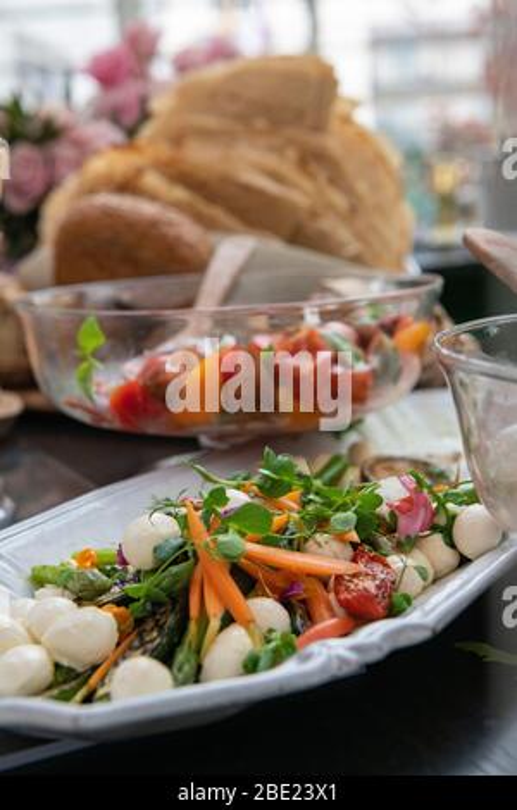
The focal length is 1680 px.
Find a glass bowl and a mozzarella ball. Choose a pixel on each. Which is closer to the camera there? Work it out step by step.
Glass bowl: pixel (159, 321), depth ≈ 102.7 cm
Mozzarella ball: pixel (81, 638), depth ≈ 68.9 cm
Compare the depths: 68.9 < 102.7
Closer: mozzarella ball
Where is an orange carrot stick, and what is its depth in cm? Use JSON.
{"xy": [218, 571], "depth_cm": 70.5}
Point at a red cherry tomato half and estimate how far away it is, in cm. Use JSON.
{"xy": [366, 586], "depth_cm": 70.6}
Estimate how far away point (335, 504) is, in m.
0.75
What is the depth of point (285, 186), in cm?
138.9
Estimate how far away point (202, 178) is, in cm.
138.1
